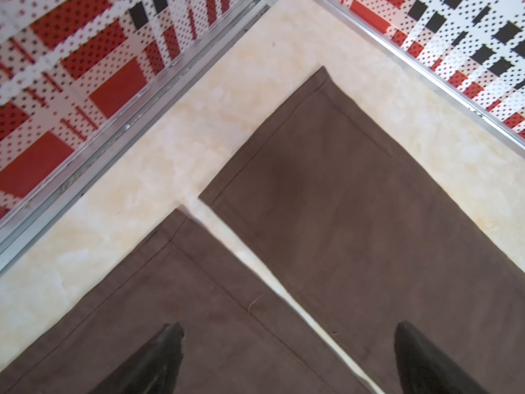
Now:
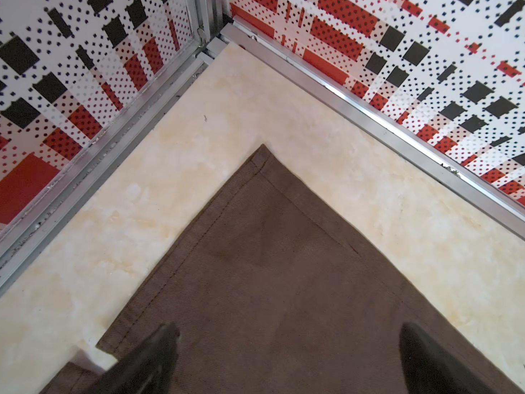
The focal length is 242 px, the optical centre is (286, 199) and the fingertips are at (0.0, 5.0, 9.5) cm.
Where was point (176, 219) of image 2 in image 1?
[252, 117]
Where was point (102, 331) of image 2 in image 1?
[198, 192]
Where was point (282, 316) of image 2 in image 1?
[340, 199]
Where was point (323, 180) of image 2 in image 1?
[370, 103]
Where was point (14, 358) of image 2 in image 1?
[132, 203]
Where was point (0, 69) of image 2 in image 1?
out of view
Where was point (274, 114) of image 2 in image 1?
[330, 46]
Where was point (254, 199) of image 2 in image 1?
[315, 109]
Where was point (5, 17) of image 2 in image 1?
out of view
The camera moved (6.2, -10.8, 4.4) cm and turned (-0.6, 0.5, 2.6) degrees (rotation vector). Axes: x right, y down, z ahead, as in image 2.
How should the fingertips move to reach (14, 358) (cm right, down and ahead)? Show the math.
Same point in image 1: (132, 203)
Lens distortion: small
Without the rotation = (132, 203) rotated by (0.6, -0.5, -2.6) degrees = (129, 208)
Parallax in y = 208 - 358 = -150 px
Pixels from centre = 208 - 199 = 9 px
Depth = (focal length · move down - pixels from centre · move ahead) / parallax = (242 · (-10.8) - 9 · 4.4) / (-150) = (-2613.6 - 39.6) / (-150) = -2653.2 / (-150) = 17.7 cm
Right of the camera ≈ -20.0 cm
Down from the camera ≈ 10.9 cm
Offset = (right, down, depth) - fingertips = (-20.0, 10.9, 17.7) - (0.0, 5.0, 9.5) = (-20.0, 5.9, 8.2) cm
Between the fingers? no
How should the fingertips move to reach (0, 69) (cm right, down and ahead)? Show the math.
Same point in image 1: out of view, so can't triangulate
Depth by eye ≈ 18.0 cm
Right of the camera ≈ -21.4 cm
Down from the camera ≈ -9.0 cm
Offset = (right, down, depth) - fingertips = (-21.4, -9.0, 18.0) - (0.0, 5.0, 9.5) = (-21.4, -14.0, 8.5) cm
Between the fingers? no
